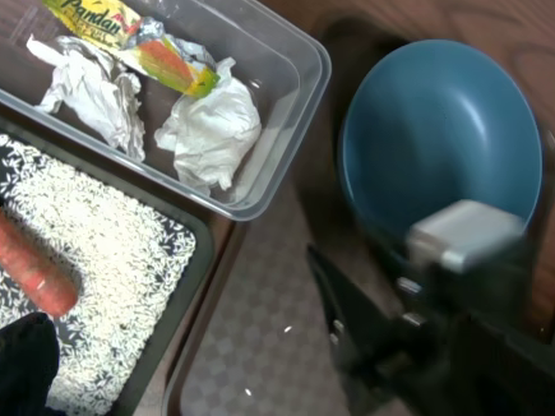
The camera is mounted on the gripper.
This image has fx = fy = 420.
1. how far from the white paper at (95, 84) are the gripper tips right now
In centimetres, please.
25.1 centimetres
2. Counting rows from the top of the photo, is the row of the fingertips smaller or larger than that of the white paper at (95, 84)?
larger
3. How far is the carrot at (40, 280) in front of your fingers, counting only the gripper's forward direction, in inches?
6.4 inches
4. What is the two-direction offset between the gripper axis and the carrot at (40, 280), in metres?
left 0.148 metres, down 0.116 metres
